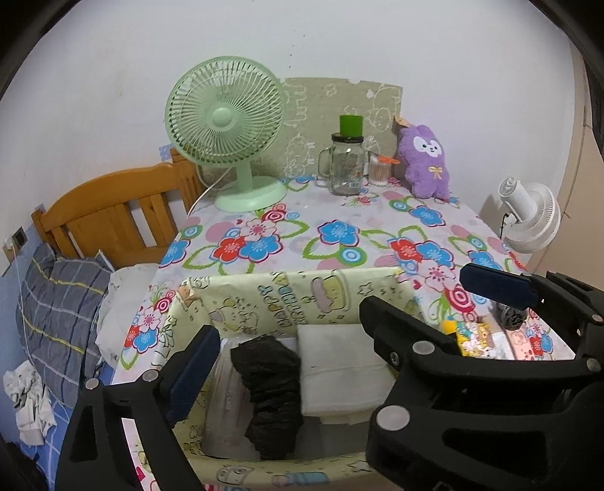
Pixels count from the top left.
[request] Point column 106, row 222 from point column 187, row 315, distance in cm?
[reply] Approximately 75.2 cm.
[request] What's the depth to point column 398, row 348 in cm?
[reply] Estimated at 7.2 cm.
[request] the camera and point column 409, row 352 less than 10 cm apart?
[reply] Yes.
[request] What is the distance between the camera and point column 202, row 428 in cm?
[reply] Looks like 15.4 cm.
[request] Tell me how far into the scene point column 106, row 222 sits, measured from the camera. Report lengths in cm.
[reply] Its depth is about 58.9 cm.
